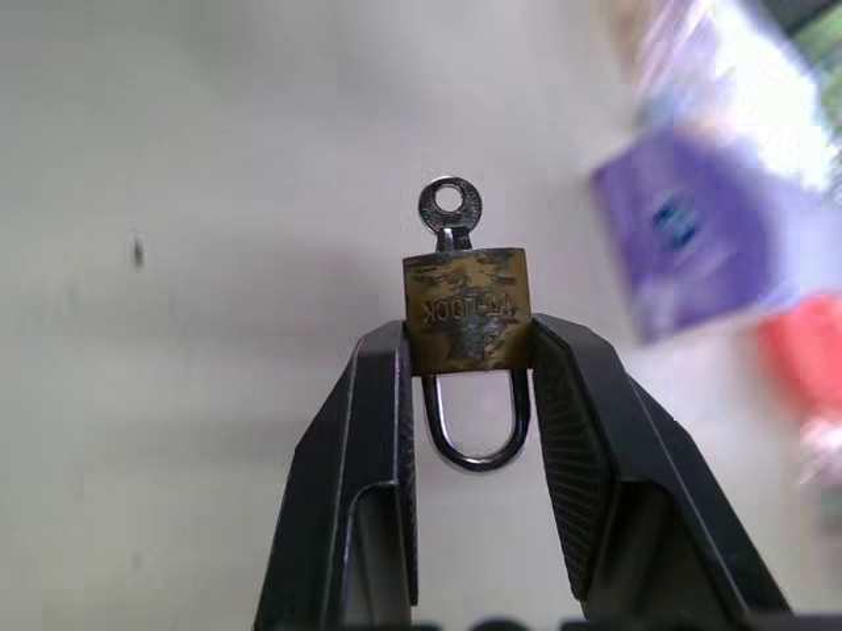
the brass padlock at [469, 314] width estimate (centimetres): 2.3
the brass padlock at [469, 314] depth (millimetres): 95
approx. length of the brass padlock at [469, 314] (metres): 0.060
